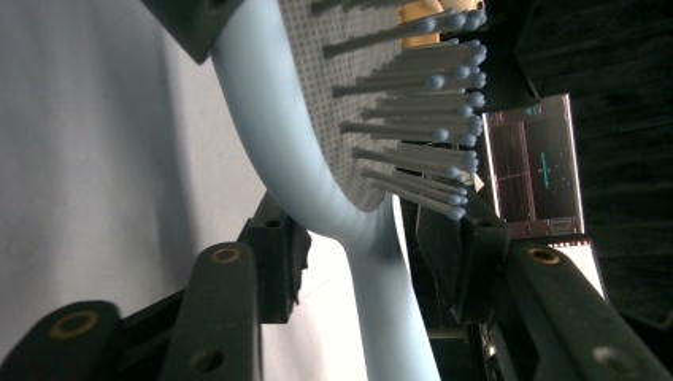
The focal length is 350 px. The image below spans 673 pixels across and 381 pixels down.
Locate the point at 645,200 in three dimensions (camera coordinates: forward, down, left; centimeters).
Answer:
(194.4, 6.1, -175.7)

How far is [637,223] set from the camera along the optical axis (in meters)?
1.95

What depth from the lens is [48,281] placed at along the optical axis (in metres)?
0.07

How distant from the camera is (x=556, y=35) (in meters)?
2.04

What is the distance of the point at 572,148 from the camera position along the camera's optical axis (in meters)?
1.57

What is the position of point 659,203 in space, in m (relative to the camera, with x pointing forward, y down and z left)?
(1.932, 0.078, -1.825)

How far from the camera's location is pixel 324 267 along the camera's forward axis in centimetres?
19.0

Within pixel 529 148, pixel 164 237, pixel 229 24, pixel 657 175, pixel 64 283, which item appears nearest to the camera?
pixel 229 24

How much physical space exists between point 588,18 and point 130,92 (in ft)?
8.71

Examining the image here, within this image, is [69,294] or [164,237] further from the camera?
[164,237]

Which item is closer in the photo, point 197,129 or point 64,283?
point 64,283

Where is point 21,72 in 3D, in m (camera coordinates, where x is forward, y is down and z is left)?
(0.068, -0.023, 0.062)

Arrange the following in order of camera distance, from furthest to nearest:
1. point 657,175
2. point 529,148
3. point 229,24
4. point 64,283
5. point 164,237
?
point 657,175 → point 529,148 → point 164,237 → point 64,283 → point 229,24

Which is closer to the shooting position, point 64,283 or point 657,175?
point 64,283

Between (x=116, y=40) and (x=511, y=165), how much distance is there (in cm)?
175.7

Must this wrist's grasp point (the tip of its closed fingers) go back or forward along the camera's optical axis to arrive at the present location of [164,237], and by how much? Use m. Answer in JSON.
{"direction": "back", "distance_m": 0.018}

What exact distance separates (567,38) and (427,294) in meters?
1.72

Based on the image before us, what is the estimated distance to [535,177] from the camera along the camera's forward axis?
158.6 cm

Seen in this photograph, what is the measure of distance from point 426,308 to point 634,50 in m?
1.90

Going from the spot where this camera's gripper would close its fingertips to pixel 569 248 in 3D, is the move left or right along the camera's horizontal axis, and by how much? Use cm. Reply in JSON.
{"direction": "right", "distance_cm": 103.4}

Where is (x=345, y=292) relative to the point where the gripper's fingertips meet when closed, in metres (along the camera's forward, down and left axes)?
(0.101, 0.057, 0.003)

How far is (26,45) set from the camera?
0.07 meters

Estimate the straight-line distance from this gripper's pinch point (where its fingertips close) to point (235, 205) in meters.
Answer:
0.05

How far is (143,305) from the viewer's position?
0.280 ft

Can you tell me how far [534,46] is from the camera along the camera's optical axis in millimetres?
2049

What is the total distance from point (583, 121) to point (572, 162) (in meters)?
0.64

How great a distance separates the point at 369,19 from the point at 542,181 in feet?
5.87
